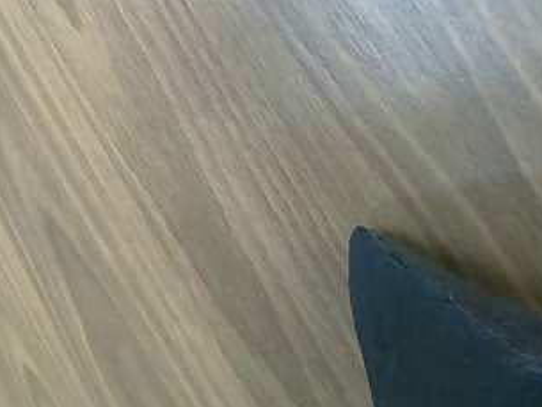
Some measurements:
What's the depth to point [462, 391]? Roughly is fine. Don't use digits. Answer: Four inches.
What's the depth to point [304, 335]? Roughly is fine. Don't use digits. Answer: Seven inches.
What's the depth to point [194, 100]? Roughly is fine. Don't use digits. Answer: Seven inches.
What's the depth to point [191, 89]? Roughly is fine. Don't use digits. Answer: Seven inches.
What's the depth to point [317, 230]? Roughly is fine. Don't use digits. Answer: Seven inches.
What's the depth to point [118, 210]? Roughly is fine. Don't use digits. Answer: Eight inches.
Depth of point [539, 146] from the viewer? Roughly is fine. Don't use digits. Answer: Five inches.
how far away is point [118, 210] from point [194, 100]
Roughly is fine. Don't use digits. Answer: Two inches.
